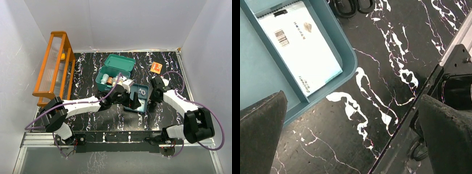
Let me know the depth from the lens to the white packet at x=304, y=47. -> 25.3 cm
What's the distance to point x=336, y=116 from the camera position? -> 28.2 cm
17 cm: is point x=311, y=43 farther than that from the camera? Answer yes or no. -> yes
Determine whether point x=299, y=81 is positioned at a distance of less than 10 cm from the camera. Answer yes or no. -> no
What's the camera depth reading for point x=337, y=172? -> 28.0 cm
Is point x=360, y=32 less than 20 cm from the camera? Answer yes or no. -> no
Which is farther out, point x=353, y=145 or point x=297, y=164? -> point x=353, y=145
